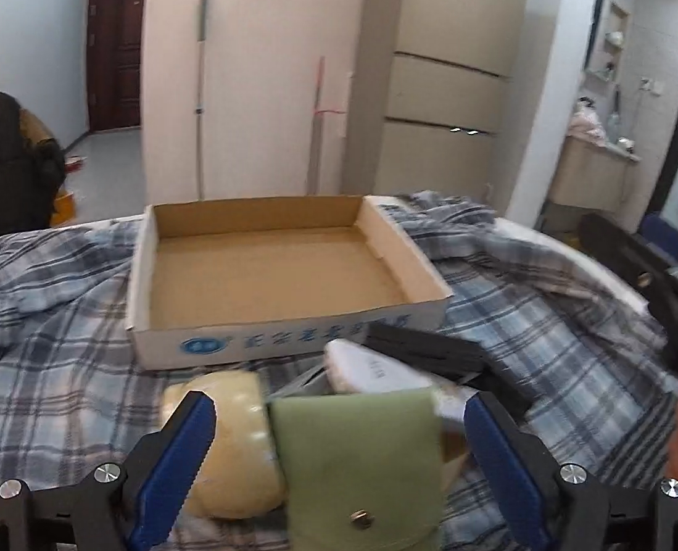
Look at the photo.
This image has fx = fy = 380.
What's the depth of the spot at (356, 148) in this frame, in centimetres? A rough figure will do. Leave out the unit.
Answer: 159
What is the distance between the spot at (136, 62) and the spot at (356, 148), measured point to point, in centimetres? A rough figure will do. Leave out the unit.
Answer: 326
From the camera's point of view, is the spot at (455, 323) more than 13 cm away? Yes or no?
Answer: yes
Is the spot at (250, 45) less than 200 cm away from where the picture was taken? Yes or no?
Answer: yes
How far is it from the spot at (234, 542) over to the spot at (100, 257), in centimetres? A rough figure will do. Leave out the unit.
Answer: 29
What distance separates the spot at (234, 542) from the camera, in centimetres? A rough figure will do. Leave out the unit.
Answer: 15
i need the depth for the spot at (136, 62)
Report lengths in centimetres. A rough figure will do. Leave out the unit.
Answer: 317
